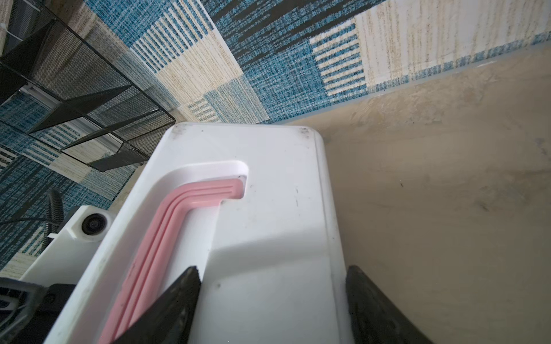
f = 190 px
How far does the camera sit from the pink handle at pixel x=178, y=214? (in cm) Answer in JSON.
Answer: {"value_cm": 14.1}
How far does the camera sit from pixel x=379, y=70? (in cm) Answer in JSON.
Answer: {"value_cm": 32.4}
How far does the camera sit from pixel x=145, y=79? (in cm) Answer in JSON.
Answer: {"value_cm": 47.2}
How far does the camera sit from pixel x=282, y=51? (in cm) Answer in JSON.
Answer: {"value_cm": 34.2}
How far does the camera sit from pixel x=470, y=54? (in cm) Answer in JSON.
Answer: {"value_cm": 27.7}
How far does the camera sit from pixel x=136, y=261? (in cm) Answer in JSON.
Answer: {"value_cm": 11.6}
